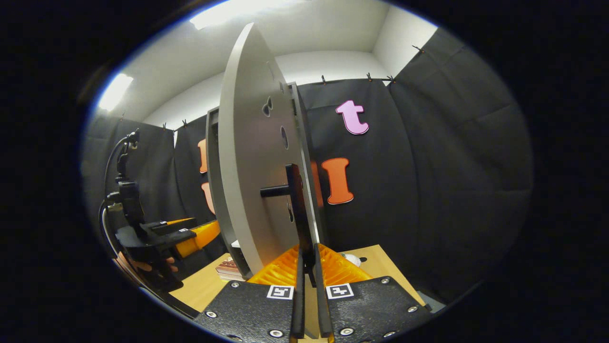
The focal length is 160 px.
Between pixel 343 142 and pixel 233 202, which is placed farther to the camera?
pixel 343 142

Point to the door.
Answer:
(247, 157)

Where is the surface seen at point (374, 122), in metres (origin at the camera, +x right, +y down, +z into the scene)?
(0.460, -0.400, 0.886)

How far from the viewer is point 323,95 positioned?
0.919 m

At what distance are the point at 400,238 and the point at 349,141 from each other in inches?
35.38

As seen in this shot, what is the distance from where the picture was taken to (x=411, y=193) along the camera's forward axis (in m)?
0.897

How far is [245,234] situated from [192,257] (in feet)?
3.576

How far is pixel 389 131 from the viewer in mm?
882

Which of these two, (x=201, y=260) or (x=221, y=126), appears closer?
(x=221, y=126)

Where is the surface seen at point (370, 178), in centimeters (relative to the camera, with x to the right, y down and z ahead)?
(39.5, 2.5, 87.2)

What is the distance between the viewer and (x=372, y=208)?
87.3 cm

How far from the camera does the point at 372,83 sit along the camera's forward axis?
35.49 inches

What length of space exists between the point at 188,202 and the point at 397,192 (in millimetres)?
1286

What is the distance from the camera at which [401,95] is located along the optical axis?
0.830m

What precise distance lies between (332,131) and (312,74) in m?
0.747

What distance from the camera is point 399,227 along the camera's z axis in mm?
898

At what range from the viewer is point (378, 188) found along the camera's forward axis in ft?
2.864

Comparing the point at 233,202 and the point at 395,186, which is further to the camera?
the point at 395,186
